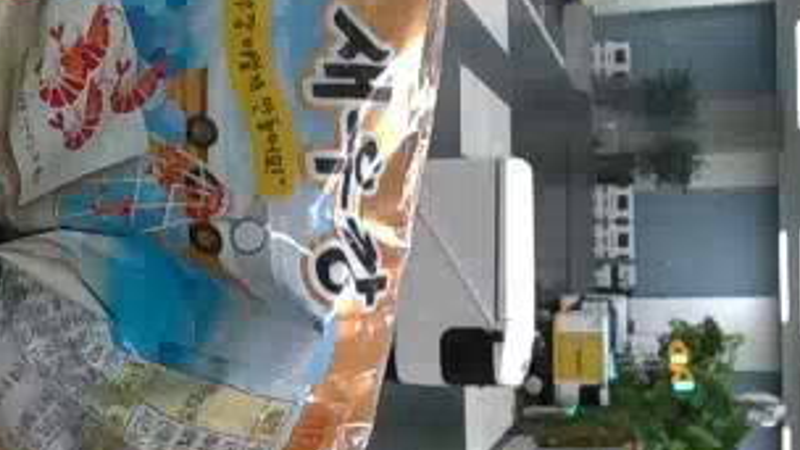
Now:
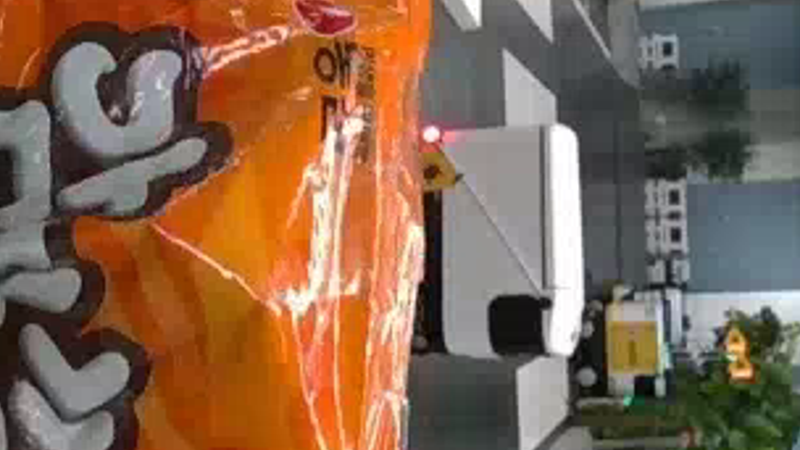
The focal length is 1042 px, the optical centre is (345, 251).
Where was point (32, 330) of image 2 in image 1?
out of view
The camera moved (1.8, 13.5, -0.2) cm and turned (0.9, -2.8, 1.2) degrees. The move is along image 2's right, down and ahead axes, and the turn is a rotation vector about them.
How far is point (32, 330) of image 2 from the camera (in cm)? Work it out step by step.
Match in image 1: out of view, so can't triangulate
Estimated depth ≈ 18.9 cm
